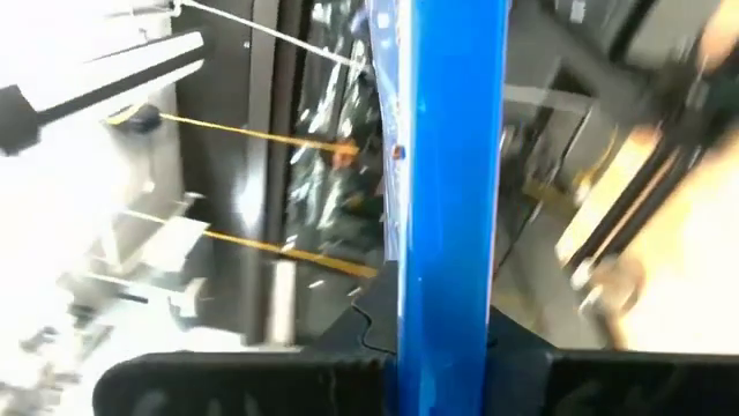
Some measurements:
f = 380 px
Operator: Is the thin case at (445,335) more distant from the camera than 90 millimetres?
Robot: Nope.
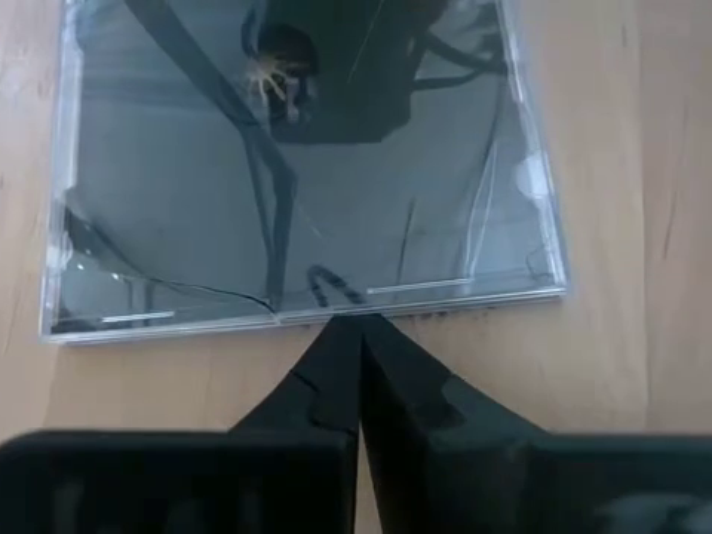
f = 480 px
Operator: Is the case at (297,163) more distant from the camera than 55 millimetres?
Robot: Yep.
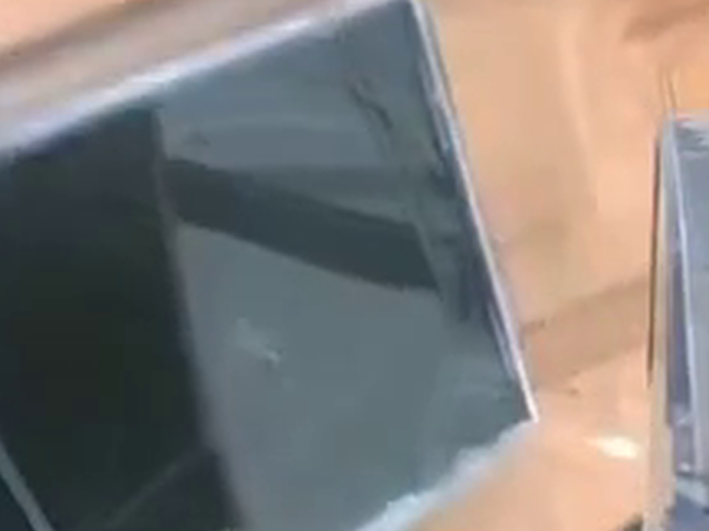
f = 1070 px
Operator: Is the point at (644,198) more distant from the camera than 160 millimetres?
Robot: Yep.
